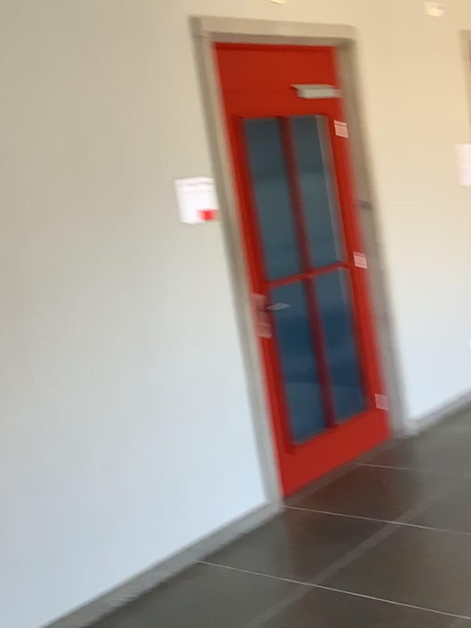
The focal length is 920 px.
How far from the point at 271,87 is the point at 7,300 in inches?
78.8

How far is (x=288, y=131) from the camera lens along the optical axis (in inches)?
193

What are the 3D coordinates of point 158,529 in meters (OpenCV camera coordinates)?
(-0.33, 0.94, 4.08)

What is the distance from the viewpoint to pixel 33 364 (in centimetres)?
362

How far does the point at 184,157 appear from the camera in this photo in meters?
4.30

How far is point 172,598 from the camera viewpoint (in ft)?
12.6

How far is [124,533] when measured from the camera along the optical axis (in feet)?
12.9

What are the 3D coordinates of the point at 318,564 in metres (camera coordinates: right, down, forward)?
(0.35, 1.05, 3.95)

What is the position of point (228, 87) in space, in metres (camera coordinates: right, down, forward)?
(-0.04, -1.12, 4.53)

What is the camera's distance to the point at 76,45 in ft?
12.5

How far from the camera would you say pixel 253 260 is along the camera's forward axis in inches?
182

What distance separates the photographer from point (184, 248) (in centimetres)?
427

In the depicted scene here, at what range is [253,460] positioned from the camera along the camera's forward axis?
15.1 feet

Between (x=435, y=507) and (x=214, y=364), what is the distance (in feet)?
4.04
